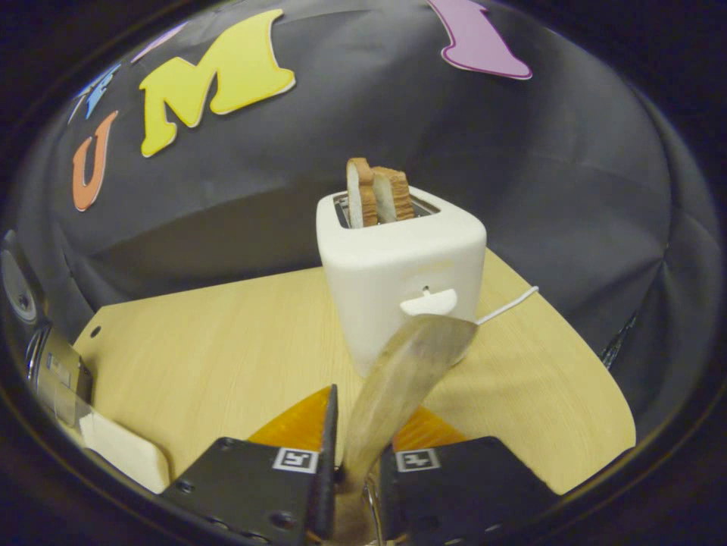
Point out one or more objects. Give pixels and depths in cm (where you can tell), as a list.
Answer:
- white toaster [403,265]: 16.0 cm
- wooden spoon [414,353]: 7.5 cm
- wire chopstick holder [370,500]

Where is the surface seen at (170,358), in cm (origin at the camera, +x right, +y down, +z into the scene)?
(-30.5, 14.4, 28.2)

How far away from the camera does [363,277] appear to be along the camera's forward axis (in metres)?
0.161

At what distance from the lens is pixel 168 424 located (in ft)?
0.565

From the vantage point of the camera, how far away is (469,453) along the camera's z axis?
5.8 centimetres

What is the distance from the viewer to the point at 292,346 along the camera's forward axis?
11.46 inches

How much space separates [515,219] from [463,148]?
18.1cm

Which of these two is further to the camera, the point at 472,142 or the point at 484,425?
the point at 472,142

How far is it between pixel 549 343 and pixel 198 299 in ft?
1.973

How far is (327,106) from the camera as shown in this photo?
0.277m

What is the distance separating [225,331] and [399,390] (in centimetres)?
34.5

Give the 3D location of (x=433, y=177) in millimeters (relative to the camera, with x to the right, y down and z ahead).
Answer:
(111, -173, 359)

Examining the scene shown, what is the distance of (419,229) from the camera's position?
176 mm

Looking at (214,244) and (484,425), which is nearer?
(484,425)

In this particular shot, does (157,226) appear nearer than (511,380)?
No

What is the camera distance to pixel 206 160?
0.326 meters

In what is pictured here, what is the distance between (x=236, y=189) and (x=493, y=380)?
1.542ft

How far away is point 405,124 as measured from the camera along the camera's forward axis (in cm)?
29.6
